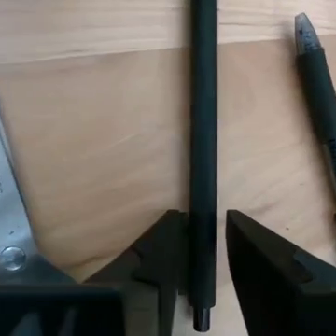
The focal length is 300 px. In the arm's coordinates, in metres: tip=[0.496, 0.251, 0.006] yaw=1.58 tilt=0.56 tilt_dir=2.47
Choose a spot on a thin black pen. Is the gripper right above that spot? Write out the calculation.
Thin black pen: pixel (202, 140)
Going straight down, the gripper lands at: (201, 220)
Error right in the picture ≈ -0.009 m
Error up in the picture ≈ 0.025 m
Picture right, in the arm's axes = (cos(yaw), sin(yaw)) = (cos(1.58), sin(1.58)) = (-0.009, 1.000)
Picture up, in the arm's axes = (-sin(yaw), cos(yaw)) = (-1.000, -0.009)
Move = error right · picture right + error up · picture up = -0.009 · (-0.009, 1.000) + 0.025 · (-1.000, -0.009) = (-0.025, -0.009) m
New position = tip + move = (0.496, 0.251) + (-0.025, -0.009) = (0.471, 0.242) m
Length of the move = √((-0.025)² + (-0.009)²) = 0.027 m
Lined up (within 0.02 m)? 0.027 ≥ 0.02, so no
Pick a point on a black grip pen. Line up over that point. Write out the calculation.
Black grip pen: pixel (331, 140)
Going straight down, the gripper lands at: (201, 220)
Error right in the picture ≈ 0.045 m
Error up in the picture ≈ 0.029 m
Picture right, in the arm's axes = (cos(yaw), sin(yaw)) = (cos(1.58), sin(1.58)) = (-0.009, 1.000)
Picture up, in the arm's axes = (-sin(yaw), cos(yaw)) = (-1.000, -0.009)
Move = error right · picture right + error up · picture up = 0.045 · (-0.009, 1.000) + 0.029 · (-1.000, -0.009) = (-0.029, 0.045) m
New position = tip + move = (0.496, 0.251) + (-0.029, 0.045) = (0.467, 0.296) m
Length of the move = √((-0.029)² + 0.045²) = 0.054 m
Already lined up (within 0.02 m)? 0.054 ≥ 0.02, so no
